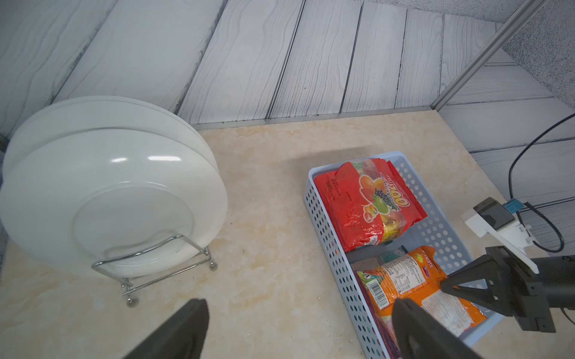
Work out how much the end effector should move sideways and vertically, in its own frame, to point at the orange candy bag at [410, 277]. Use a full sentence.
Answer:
The in-plane displacement from the gripper axis to the orange candy bag at [410, 277] amounts to 7.1 inches to the right and 6.6 inches down.
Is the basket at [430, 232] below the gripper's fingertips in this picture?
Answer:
No.
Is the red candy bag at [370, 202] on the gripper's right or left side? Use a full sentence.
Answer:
For alignment with the red candy bag at [370, 202], the direction of travel is right.
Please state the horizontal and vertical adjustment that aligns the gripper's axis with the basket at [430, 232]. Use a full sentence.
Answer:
In the tool frame, pointing the fingers straight at the basket at [430, 232] calls for a shift of 11.4 inches to the right and 7.2 inches down.
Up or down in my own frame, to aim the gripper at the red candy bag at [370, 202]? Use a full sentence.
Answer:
To aim directly at the red candy bag at [370, 202], the end effector must shift, in its own frame, down.
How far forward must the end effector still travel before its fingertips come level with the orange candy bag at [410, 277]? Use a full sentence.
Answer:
For the fingertips to be even with the orange candy bag at [410, 277], the arm must advance 6.3 inches.
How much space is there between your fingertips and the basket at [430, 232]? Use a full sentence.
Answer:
Distance from the claw tips to the basket at [430, 232] is estimated at 17.5 inches.
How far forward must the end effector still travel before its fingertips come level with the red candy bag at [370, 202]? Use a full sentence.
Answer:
Depth-wise, along the approach, the red candy bag at [370, 202] lies in front of the fingers by 8.9 inches.
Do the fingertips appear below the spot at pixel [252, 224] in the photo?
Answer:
Yes.
